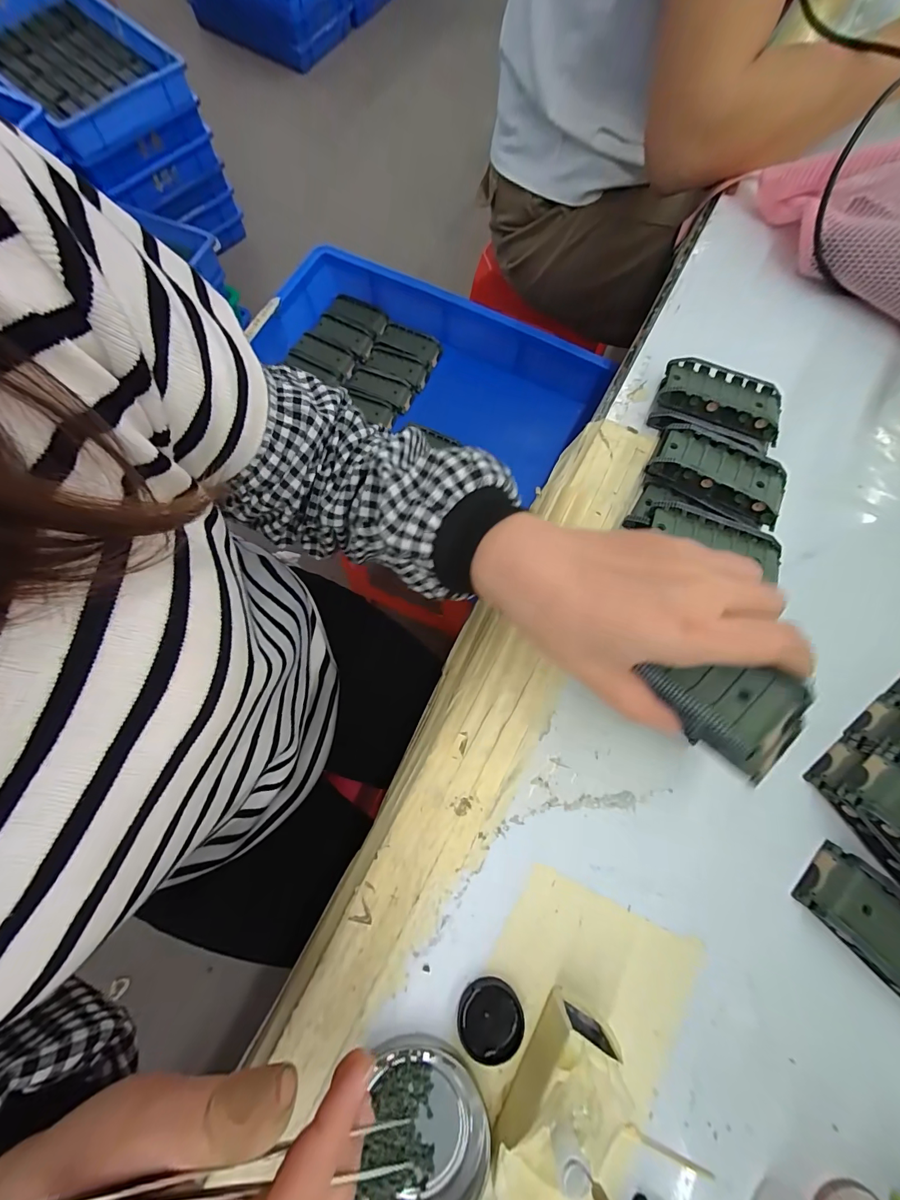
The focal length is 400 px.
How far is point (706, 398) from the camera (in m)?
0.305
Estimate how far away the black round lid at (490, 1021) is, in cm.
22.1
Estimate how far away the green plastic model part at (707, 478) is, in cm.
29.9
